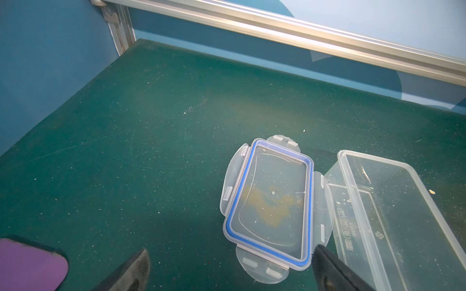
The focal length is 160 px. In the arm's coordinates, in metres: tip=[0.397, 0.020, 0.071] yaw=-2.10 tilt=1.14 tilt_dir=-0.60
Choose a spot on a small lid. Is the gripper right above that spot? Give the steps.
Small lid: pixel (271, 201)
Where the gripper would land: (219, 263)
Gap right in the image: about 0.056 m
Gap up in the image: about 0.056 m
Image right, in the arm's axes = (cos(yaw), sin(yaw)) = (cos(-2.10), sin(-2.10)) = (-0.505, -0.863)
Image up, in the arm's axes = (-sin(yaw), cos(yaw)) = (0.863, -0.505)
Move = gap right * image right + gap up * image up = 0.056 * (-0.505, -0.863) + 0.056 * (0.863, -0.505) = (0.020, -0.077) m
Target = tip + move = (0.397, 0.020) + (0.020, -0.077) = (0.417, -0.057) m
Distance to move = sqrt(0.020^2 + (-0.077)^2) = 0.080 m
Lined up (within 0.02 m)? 0.080 >= 0.02, so no
